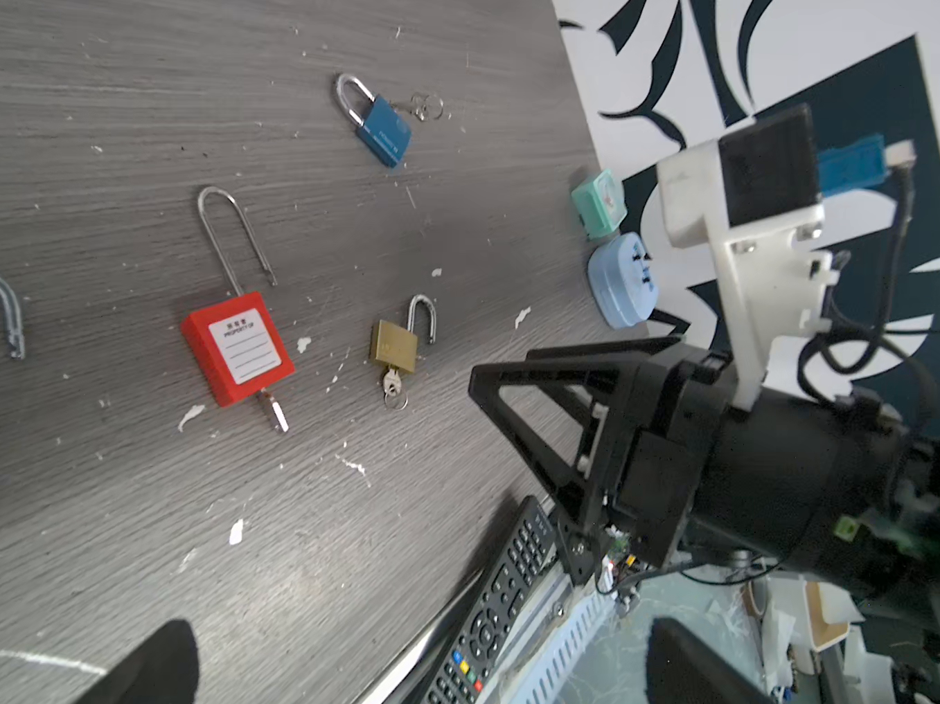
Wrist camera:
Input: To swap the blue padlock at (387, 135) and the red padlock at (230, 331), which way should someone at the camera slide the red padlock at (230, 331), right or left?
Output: right
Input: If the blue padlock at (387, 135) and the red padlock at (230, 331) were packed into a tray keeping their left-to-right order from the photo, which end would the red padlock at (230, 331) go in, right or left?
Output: left
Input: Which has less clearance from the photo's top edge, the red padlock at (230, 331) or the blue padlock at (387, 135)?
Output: the blue padlock
